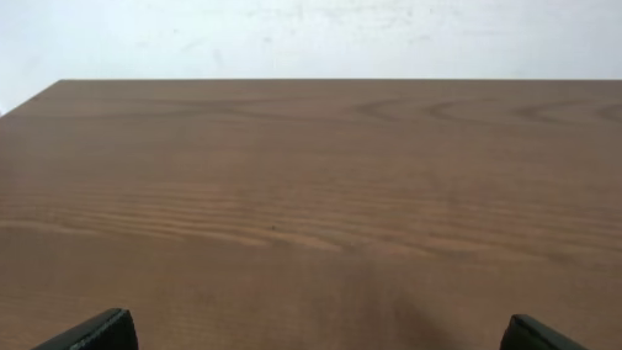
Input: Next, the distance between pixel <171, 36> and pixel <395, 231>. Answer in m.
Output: 0.487 m.
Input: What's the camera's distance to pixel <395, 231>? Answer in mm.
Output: 338 mm.
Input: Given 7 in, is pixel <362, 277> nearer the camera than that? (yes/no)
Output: No.
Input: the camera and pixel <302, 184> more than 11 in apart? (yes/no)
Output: Yes.
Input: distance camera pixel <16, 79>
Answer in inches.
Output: 28.1 in.
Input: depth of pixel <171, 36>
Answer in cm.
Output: 63.0 cm.
